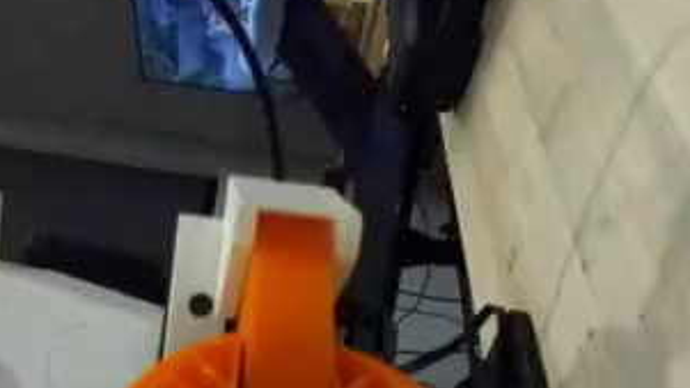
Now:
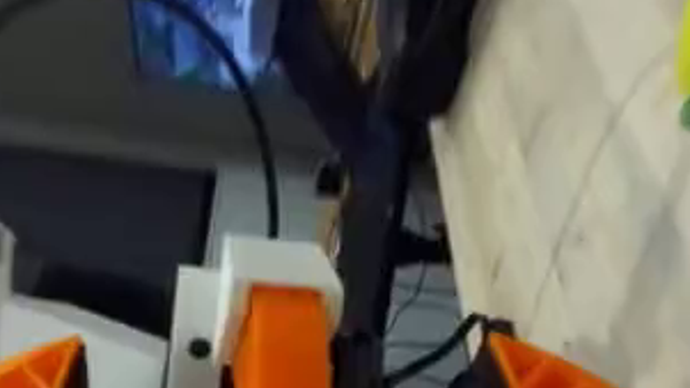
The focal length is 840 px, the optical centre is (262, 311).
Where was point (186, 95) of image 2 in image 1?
[191, 98]
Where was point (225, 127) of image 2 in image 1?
[230, 133]
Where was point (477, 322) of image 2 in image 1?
[492, 314]
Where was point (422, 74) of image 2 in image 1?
[434, 65]
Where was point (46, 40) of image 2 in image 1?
[49, 44]
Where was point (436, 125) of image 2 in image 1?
[447, 115]
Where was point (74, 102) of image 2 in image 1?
[75, 107]
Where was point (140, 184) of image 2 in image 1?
[140, 191]
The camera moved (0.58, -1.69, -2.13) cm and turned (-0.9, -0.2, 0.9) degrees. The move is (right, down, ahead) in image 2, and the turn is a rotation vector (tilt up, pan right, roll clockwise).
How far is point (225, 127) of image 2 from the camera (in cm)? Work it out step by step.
Match in image 1: (230, 133)
Lens distortion: small
Without the rotation = (230, 133) rotated by (0.9, 0.2, -0.9) degrees = (230, 120)
Shift in y = 120 − 127 = -7 px, too small to triangulate
Depth ≈ 326.4 cm
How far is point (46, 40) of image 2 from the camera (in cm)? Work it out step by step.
Match in image 1: (49, 44)
Lens distortion: small
Without the rotation = (49, 44) rotated by (0.9, 0.2, -0.9) degrees = (47, 33)
Shift in y = 33 − 40 = -7 px, too small to triangulate
Depth ≈ 307.7 cm
